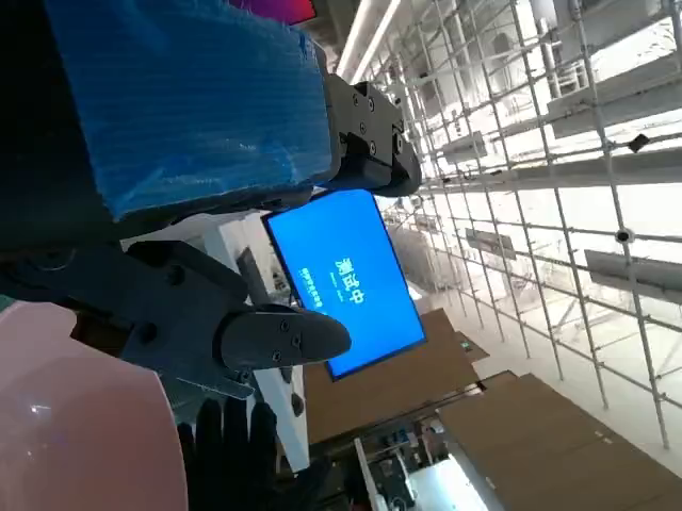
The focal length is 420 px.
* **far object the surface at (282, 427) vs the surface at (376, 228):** The surface at (376, 228)
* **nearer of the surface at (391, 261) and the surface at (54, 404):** The surface at (54, 404)
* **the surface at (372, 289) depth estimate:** 132 centimeters
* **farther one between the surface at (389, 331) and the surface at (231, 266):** The surface at (389, 331)
